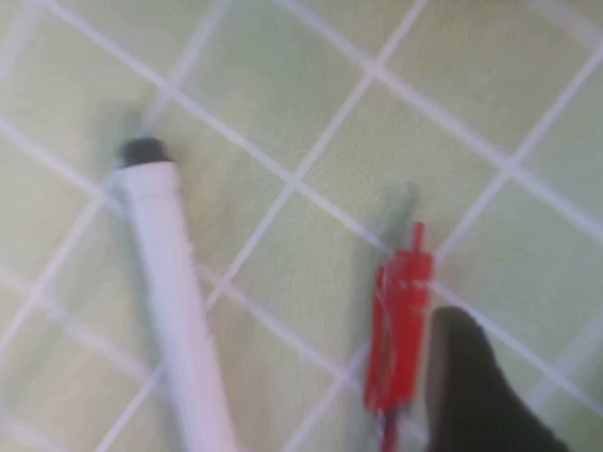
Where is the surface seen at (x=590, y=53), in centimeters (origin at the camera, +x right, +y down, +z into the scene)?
(8.3, -5.0, 18.7)

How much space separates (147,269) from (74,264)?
0.106 ft

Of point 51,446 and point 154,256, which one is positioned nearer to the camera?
point 154,256

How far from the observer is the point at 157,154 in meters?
0.196

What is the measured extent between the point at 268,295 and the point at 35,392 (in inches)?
3.43

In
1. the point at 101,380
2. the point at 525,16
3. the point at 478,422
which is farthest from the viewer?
the point at 101,380

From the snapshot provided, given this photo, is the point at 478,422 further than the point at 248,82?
No

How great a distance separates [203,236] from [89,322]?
0.160 feet

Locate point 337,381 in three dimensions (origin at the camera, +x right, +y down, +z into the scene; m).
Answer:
(0.012, 0.050, 0.207)

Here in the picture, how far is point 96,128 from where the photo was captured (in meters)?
0.203

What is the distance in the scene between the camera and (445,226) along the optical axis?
19.7 cm

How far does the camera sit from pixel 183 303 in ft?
0.639

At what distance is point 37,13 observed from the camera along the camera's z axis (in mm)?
199

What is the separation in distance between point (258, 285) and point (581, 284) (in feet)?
0.322

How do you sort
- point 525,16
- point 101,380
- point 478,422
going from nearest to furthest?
point 478,422 → point 525,16 → point 101,380

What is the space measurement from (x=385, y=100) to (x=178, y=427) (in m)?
0.126

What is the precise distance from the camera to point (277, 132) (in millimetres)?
198

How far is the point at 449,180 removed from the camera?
19.4 centimetres

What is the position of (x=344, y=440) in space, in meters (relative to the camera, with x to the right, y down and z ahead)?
(0.014, 0.070, 0.210)

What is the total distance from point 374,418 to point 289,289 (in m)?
0.049

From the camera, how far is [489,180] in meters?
0.193

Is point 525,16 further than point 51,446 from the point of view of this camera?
No

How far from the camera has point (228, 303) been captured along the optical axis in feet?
0.683
